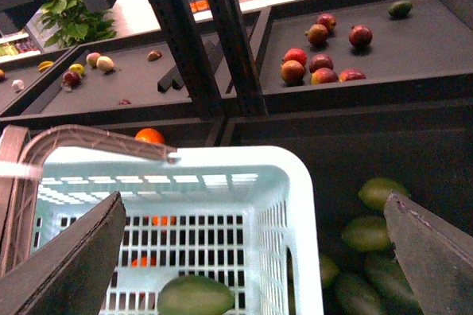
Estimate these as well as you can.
To aim the arm at the avocado, jog it 41mm left and 318mm down.
Distance from the claw tips to the basket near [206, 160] is estimated at 189mm.
The approach-axis offset between the TCP and the avocado is 165mm.
